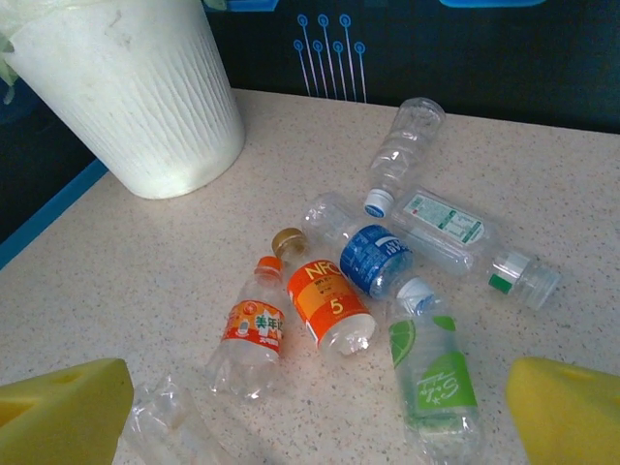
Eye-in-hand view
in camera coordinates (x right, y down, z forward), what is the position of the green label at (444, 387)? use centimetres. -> (9.8, 11.2, 27.8)
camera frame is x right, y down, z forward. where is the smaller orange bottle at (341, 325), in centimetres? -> (2.6, 7.6, 32.4)
